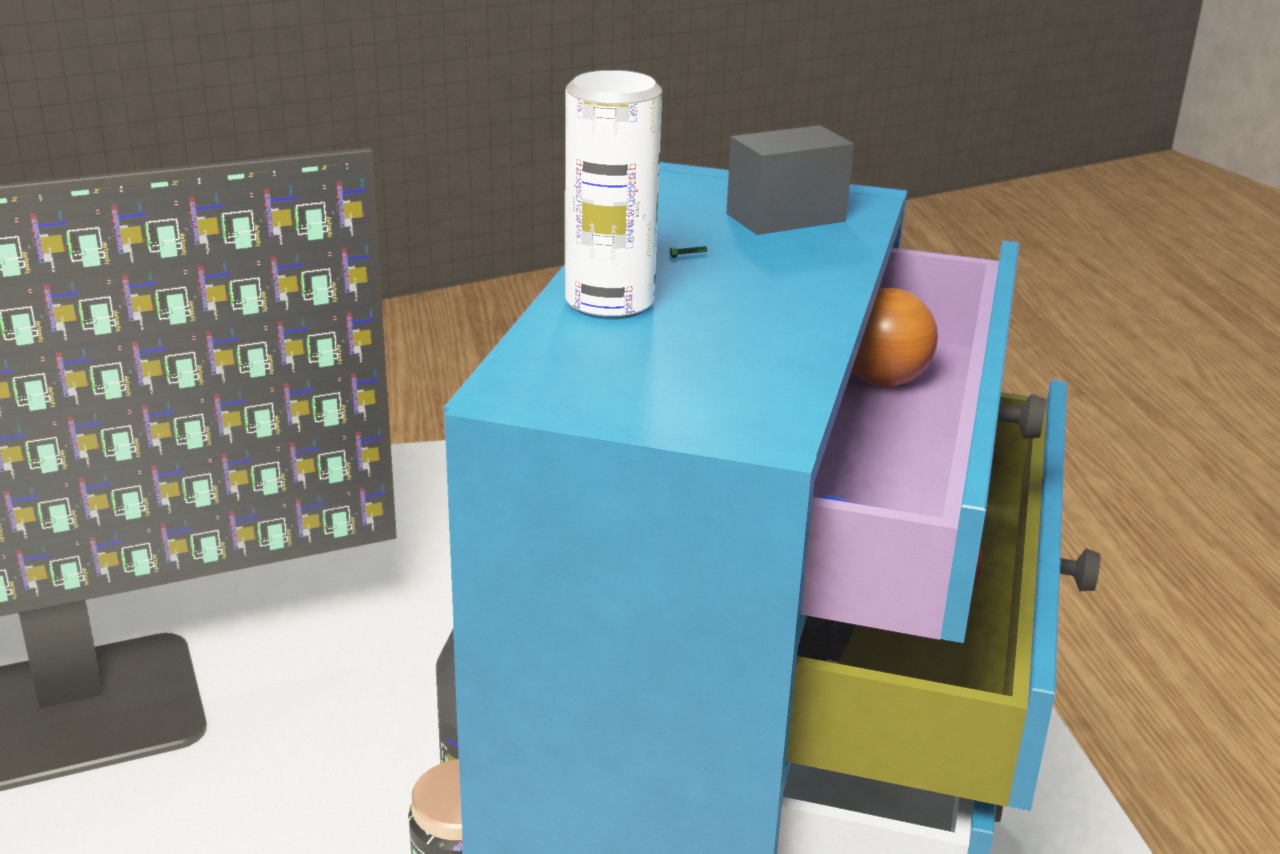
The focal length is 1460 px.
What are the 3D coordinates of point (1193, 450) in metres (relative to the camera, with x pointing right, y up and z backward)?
(1.173, -0.050, -3.096)

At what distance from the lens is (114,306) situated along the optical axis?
46.00 inches

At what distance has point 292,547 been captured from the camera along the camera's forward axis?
4.381ft

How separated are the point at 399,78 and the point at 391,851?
2.544 metres

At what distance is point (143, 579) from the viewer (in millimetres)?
1291

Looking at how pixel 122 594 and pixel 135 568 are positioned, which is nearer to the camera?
pixel 135 568

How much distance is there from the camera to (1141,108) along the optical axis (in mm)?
4756

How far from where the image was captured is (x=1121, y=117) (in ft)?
15.507

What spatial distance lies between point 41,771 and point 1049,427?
0.881 m

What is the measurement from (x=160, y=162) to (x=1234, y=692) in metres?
2.426

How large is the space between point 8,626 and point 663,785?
0.889m

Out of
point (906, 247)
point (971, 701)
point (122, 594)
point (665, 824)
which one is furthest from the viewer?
point (906, 247)

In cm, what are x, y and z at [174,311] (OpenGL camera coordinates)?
(-37.9, 9.4, -119.0)

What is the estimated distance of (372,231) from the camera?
1226 mm

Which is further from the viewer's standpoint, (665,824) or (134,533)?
(134,533)

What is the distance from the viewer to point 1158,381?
337.9cm

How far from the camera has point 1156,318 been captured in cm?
369.1
